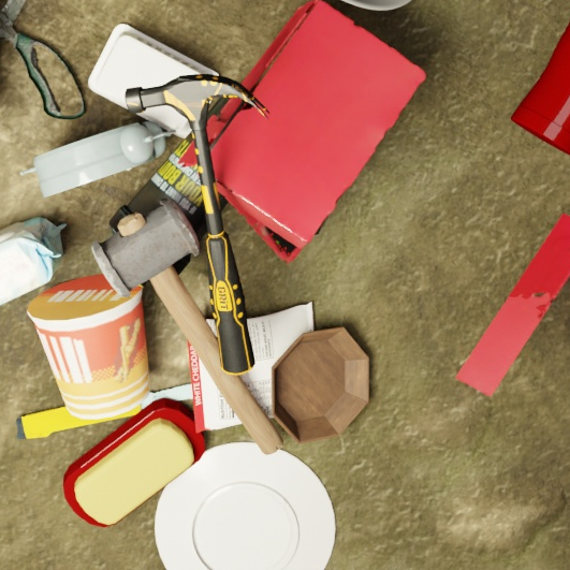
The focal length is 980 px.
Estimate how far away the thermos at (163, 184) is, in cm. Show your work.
Edge pixels: (250, 95), (117, 235)
Real size across the view ≈ 20.6 cm
Size in the image = √((250 - 117)² + (235 - 95)²) = 193 px
Depth = focal length × real size / size in the image = 980 × 20.6 / 193 = 104.6 cm
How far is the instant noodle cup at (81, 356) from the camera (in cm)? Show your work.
Edge pixels: (89, 275), (89, 420)
Real size across the view ≈ 15.7 cm
Size in the image = 420 - 275 = 145 px
Depth = focal length × real size / size in the image = 980 × 15.7 / 145 = 106.1 cm
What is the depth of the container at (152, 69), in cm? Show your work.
Edge pixels: (88, 76), (190, 128)
Real size across the view ≈ 12.2 cm
Size in the image = √((190 - 88)² + (128 - 76)²) = 114 px
Depth = focal length × real size / size in the image = 980 × 12.2 / 114 = 104.9 cm
